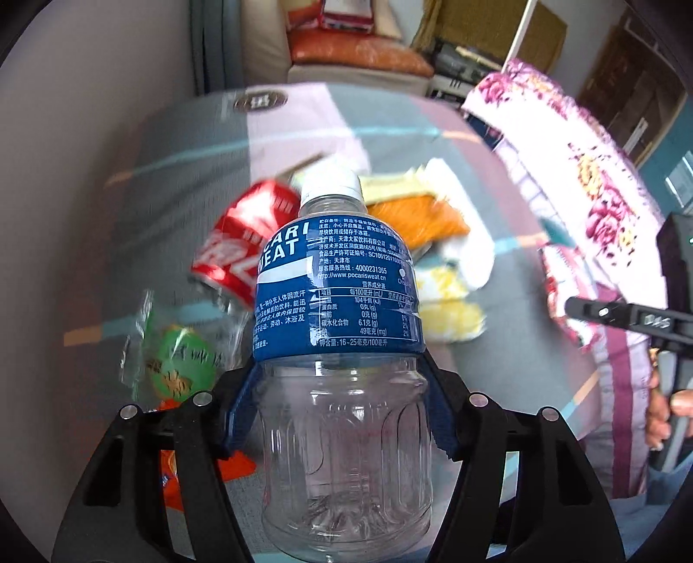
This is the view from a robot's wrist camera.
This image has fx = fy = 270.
| pixel (373,165) rearward offset from pixel (179,411) | 0.221 metres. |
| lens-to-orange cushion at (347,56) distance | 0.776 metres. |
| depth reading for pixel (404,98) | 0.396 metres. |
